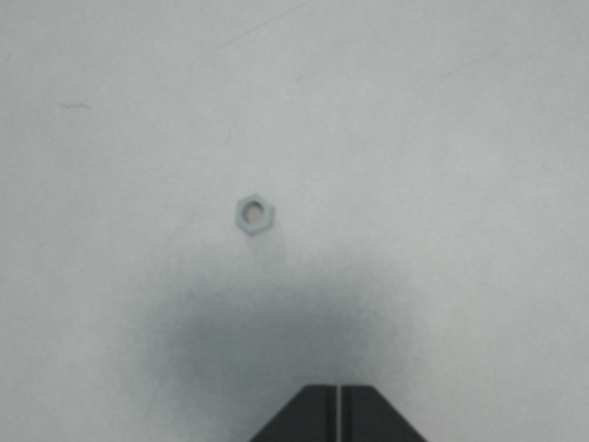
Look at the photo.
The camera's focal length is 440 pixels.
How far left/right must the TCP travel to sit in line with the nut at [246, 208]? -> left 0.026 m
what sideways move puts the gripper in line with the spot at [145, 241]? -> left 0.057 m
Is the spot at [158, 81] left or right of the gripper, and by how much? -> left 0.055 m
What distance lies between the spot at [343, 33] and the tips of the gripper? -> around 0.098 m
